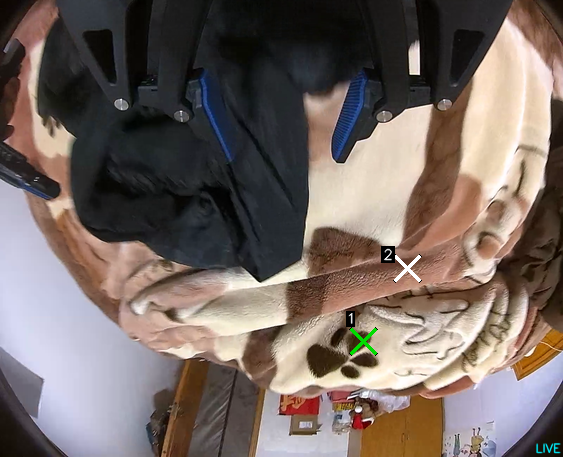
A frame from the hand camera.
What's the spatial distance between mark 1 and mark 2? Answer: Roughly 13.7 cm
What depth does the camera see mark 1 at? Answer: Roughly 29.0 cm
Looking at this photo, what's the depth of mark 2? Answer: Roughly 29.0 cm
